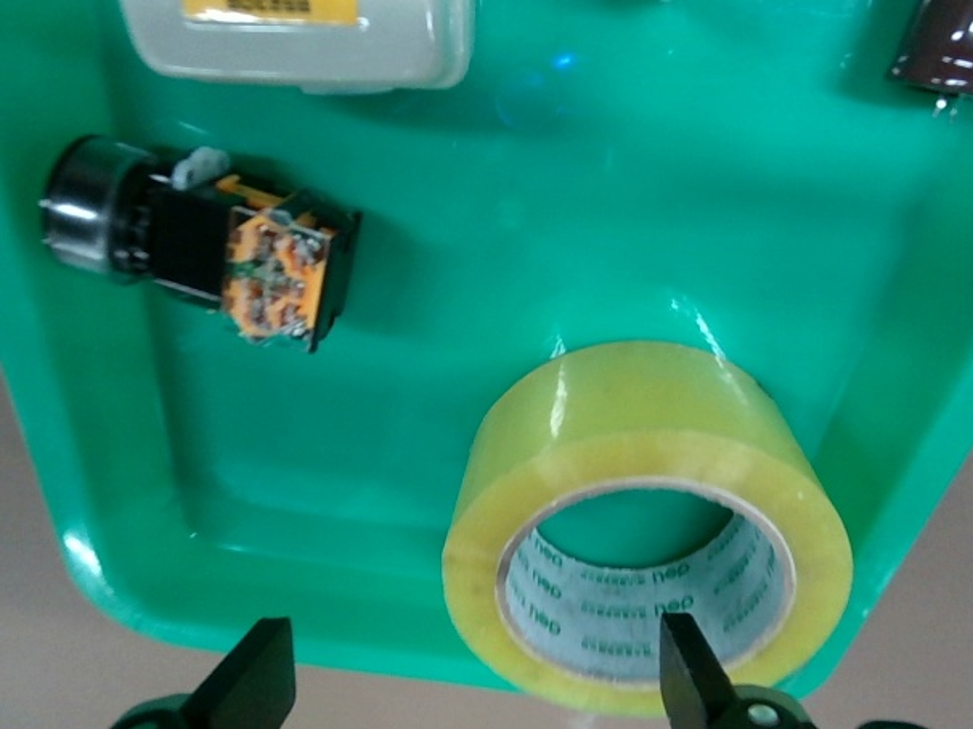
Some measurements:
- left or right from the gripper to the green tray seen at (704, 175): right
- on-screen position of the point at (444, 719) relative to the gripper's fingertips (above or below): below
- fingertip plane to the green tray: 0.6 centimeters
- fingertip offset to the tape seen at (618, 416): right: 3.5 centimeters; up: 5.7 centimeters; back: 0.5 centimeters
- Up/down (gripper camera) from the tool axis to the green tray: up
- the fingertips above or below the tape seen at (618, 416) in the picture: below
